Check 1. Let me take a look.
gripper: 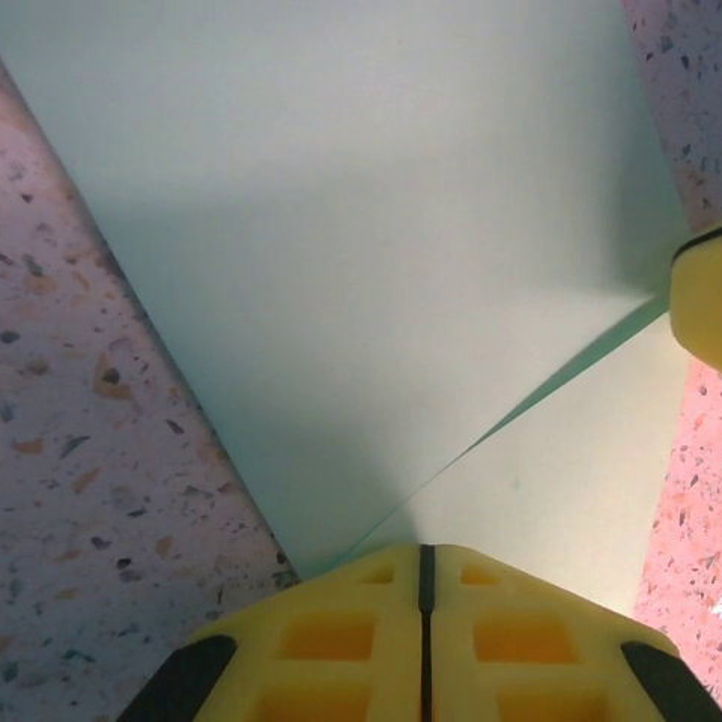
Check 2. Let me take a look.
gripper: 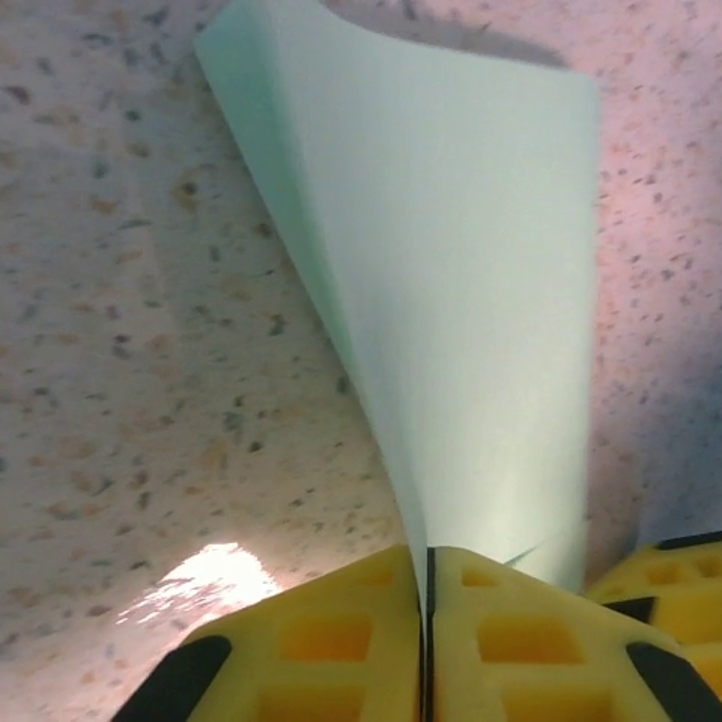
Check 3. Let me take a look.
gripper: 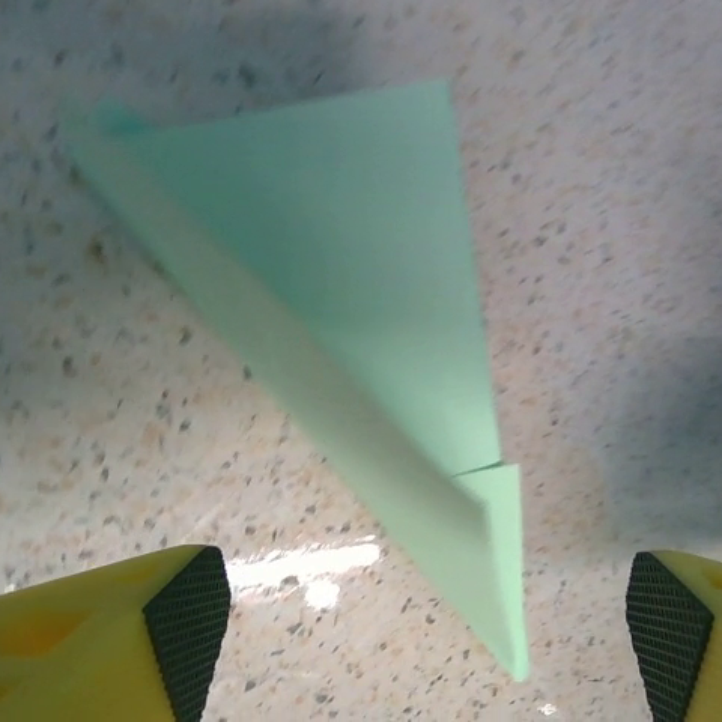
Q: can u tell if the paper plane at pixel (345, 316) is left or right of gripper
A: For the paper plane at pixel (345, 316), it's left.
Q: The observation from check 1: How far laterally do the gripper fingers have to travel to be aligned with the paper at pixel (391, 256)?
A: My estimate is 6 mm to the left.
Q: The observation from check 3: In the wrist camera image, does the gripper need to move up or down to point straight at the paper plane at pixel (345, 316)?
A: It's up.
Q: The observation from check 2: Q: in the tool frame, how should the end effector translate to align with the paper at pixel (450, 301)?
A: Just 4 mm to the right and 29 mm up.
